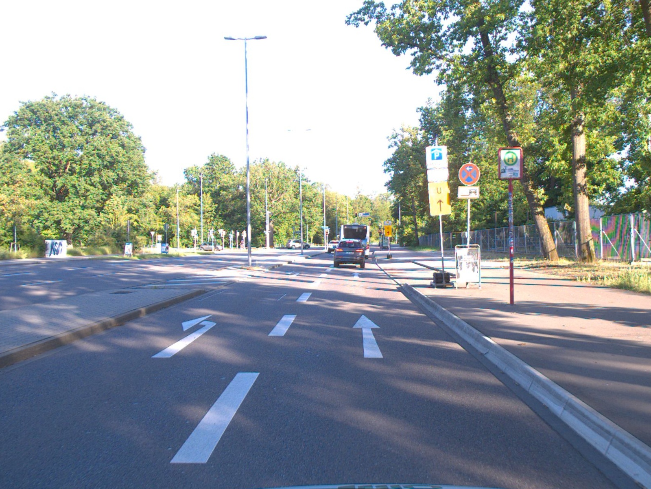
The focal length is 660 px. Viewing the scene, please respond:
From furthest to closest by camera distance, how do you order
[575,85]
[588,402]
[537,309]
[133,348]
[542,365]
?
[575,85] > [537,309] > [133,348] > [542,365] > [588,402]

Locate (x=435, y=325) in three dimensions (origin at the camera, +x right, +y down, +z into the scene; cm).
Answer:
(194, 136, 1148)

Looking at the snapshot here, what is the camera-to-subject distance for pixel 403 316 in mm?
12878

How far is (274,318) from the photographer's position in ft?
41.2

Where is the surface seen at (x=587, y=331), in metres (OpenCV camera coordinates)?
(3.72, 1.17, 9.19)

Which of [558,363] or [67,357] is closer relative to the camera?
[558,363]

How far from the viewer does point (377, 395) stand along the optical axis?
6.44m

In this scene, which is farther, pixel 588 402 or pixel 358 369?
pixel 358 369

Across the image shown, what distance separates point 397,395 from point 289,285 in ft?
51.0

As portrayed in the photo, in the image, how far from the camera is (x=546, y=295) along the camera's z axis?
14647 mm

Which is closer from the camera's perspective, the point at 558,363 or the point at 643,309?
the point at 558,363

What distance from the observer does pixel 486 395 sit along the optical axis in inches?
250

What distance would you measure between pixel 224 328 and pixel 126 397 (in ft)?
16.0

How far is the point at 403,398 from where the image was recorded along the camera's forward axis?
246 inches

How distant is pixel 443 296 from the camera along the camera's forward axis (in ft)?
50.1

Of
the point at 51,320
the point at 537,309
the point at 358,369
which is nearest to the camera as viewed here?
the point at 358,369

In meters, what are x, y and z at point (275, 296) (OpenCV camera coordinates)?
(-1.30, 1.30, 17.35)

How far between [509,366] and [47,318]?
25.4 feet

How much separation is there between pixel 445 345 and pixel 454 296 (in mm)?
6046

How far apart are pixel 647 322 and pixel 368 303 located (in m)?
6.98

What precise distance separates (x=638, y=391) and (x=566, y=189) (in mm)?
21662

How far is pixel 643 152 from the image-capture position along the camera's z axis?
57.9ft

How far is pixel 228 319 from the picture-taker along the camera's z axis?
40.3 feet
